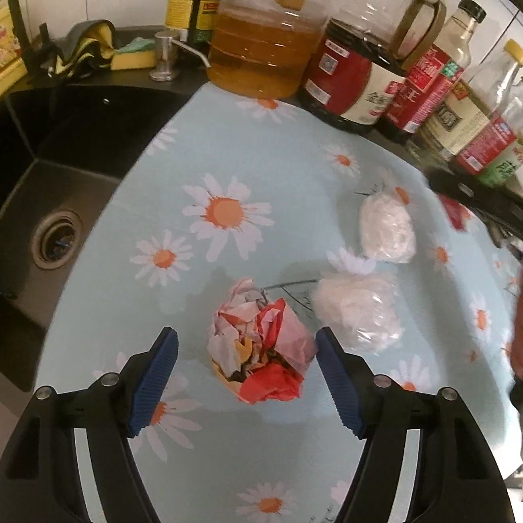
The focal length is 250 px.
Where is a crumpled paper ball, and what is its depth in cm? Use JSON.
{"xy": [260, 350], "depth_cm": 10.4}
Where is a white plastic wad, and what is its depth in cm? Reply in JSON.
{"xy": [357, 310], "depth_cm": 11.7}
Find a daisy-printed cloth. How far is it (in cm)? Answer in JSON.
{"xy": [208, 169], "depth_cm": 17.7}
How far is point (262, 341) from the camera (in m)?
0.10
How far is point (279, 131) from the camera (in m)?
0.21
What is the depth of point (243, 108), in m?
0.21
